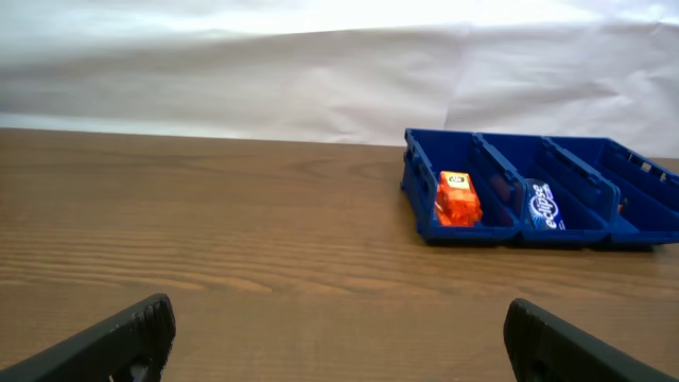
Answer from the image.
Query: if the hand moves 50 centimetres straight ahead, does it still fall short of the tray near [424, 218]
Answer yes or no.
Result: no
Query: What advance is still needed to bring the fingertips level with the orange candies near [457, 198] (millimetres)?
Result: 288 millimetres
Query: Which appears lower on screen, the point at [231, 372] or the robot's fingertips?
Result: the point at [231, 372]
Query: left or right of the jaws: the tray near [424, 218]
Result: right
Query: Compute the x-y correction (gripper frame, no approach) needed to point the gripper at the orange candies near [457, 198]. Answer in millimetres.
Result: right 126 millimetres; down 110 millimetres
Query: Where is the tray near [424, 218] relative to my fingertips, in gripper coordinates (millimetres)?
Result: right 89 millimetres; down 130 millimetres; forward 277 millimetres
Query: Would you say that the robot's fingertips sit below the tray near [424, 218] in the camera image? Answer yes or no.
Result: yes
